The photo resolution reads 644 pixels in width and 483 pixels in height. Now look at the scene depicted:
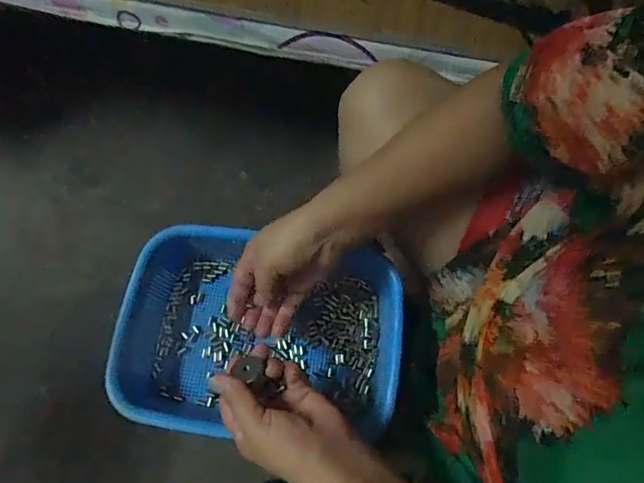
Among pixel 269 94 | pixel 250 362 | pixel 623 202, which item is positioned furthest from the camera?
pixel 269 94

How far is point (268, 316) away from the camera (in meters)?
0.45

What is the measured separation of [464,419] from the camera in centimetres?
43.8

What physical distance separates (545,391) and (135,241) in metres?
0.80

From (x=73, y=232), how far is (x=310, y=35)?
2.026ft

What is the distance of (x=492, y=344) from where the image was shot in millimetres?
409

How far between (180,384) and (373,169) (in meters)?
0.32

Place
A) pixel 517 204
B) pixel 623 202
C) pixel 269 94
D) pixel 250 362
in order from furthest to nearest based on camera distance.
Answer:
pixel 269 94 → pixel 517 204 → pixel 250 362 → pixel 623 202

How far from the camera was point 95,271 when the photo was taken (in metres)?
0.88

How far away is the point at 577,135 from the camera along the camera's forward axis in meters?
0.32

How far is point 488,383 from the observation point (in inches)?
15.64

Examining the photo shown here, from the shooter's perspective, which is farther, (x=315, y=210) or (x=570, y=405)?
(x=315, y=210)

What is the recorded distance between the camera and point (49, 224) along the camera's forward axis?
852mm

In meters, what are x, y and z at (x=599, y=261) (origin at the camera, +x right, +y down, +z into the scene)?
(0.171, 0.012, 0.271)

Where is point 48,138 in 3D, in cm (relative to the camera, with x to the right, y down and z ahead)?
(-49.9, -18.8, 82.6)

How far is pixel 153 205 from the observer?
909 mm

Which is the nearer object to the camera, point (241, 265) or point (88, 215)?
point (241, 265)

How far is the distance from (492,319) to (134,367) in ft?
1.26

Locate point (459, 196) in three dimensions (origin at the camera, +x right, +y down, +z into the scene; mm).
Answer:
(144, -47, 462)

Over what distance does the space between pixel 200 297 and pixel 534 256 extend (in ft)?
1.22

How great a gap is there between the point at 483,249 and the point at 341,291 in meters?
0.17

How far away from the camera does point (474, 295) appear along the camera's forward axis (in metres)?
0.46

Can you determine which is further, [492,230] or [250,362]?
[492,230]
